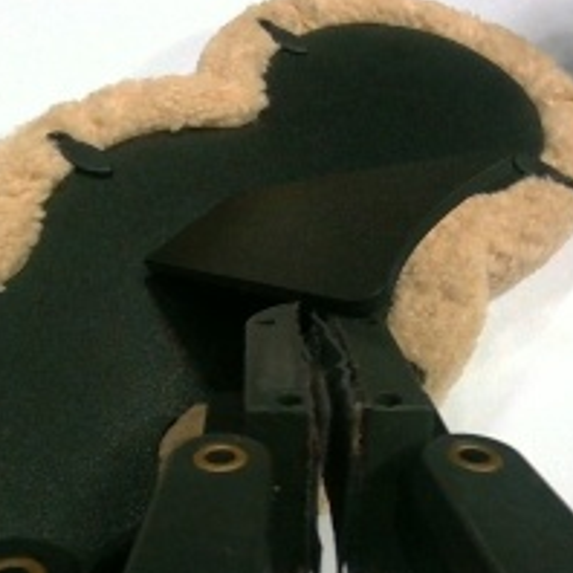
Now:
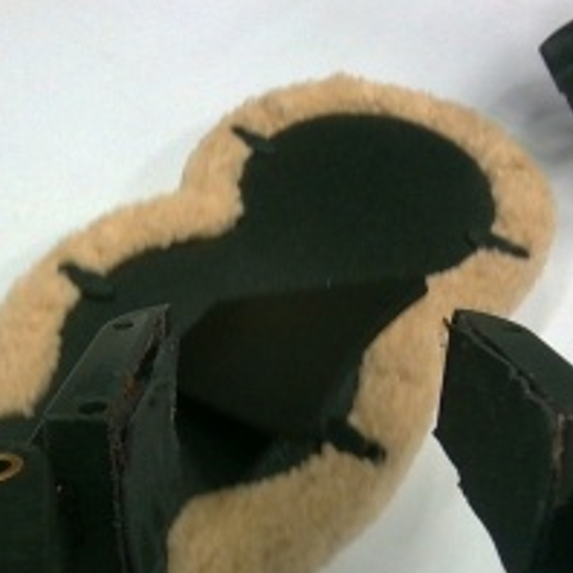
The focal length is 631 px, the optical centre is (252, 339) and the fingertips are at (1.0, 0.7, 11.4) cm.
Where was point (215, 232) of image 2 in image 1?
[234, 121]
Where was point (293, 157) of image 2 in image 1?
[325, 59]
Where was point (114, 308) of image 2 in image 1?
[108, 186]
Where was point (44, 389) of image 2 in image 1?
[20, 263]
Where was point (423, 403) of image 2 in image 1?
[469, 326]
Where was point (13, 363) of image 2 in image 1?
out of view
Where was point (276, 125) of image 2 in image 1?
[307, 24]
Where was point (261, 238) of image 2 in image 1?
[286, 134]
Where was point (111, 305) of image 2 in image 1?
[106, 182]
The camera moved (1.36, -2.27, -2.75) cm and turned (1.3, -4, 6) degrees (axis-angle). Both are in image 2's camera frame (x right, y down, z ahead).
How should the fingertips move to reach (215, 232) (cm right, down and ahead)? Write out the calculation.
Same point in image 1: (234, 121)
Lens distortion: small
Without the rotation = (234, 121) rotated by (-1.3, 4, -6) degrees = (256, 138)
Disparity in y = 138 − 232 = -94 px
Pixels from centre = 138 − 339 = -201 px
Depth = (focal length × move down − pixels from centre × move ahead) / disparity = (631 × (-2.27) − (-201) × (-2.75)) / (-94) = (-1432.37 − 552.75) / (-94) = -1985.12 / (-94) = 21.1 cm
Right of the camera = (x − centre x) × depth / focal length = (215 − 252) × 21.1 / 631 = -1.2 cm
Down from the camera = (y − centre y) × depth / focal length = (232 − 339) × 21.1 / 631 = -3.6 cm
Offset = (right, down, depth) − fingertips = (-1.2, -3.6, 21.1) − (1.0, 0.7, 11.4) = (-2.2, -4.3, 9.7) cm
Would the fingertips close on that exact spot? no
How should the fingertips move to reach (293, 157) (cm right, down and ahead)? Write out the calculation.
Same point in image 1: (325, 59)
Lens distortion: small
Without the rotation = (325, 59) rotated by (-1.3, 4, -6) degrees = (340, 65)
Disparity in y = 65 − 157 = -92 px
Pixels from centre = 65 − 339 = -274 px
Depth = (focal length × move down − pixels from centre × move ahead) / disparity = (631 × (-2.27) − (-274) × (-2.75)) / (-92) = (-1432.37 − 753.5) / (-92) = -2185.87 / (-92) = 23.8 cm
Right of the camera = (x − centre x) × depth / focal length = (293 − 252) × 23.8 / 631 = 1.5 cm
Down from the camera = (y − centre y) × depth / focal length = (157 − 339) × 23.8 / 631 = -6.9 cm
Offset = (right, down, depth) − fingertips = (1.5, -6.9, 23.8) − (1.0, 0.7, 11.4) = (0.5, -7.6, 12.4) cm
Would the fingertips close on that exact spot? no
